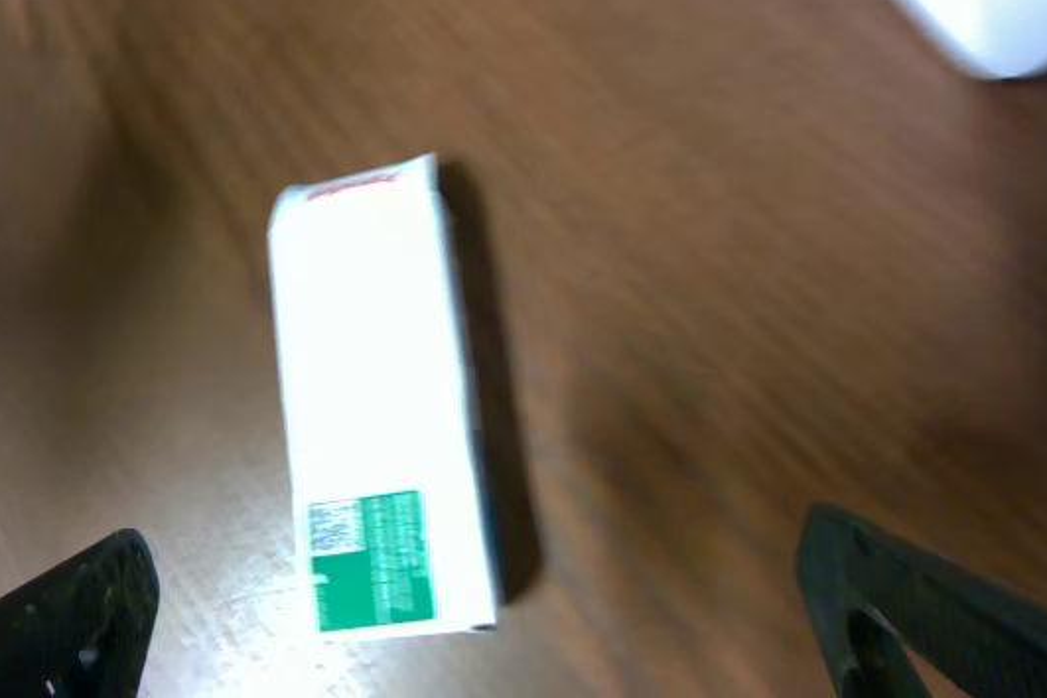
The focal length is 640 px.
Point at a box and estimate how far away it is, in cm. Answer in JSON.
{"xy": [371, 334], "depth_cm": 18.2}
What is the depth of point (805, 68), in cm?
19.8
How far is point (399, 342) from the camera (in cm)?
17.9
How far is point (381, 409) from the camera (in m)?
0.177
